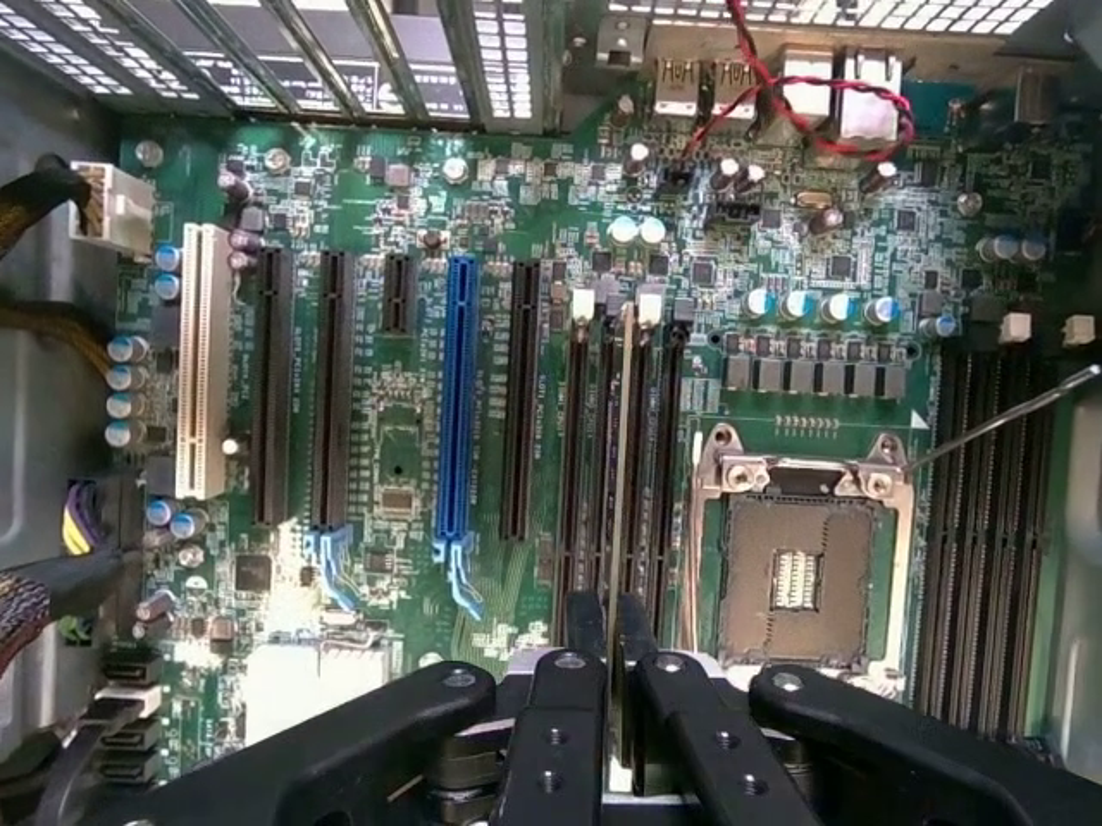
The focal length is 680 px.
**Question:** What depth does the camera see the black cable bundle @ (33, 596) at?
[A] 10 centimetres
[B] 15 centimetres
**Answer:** [B] 15 centimetres

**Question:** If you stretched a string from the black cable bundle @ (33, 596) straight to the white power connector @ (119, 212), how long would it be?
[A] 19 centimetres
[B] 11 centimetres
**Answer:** [B] 11 centimetres

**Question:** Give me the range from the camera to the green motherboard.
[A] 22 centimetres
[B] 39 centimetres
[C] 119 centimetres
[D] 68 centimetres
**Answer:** [A] 22 centimetres

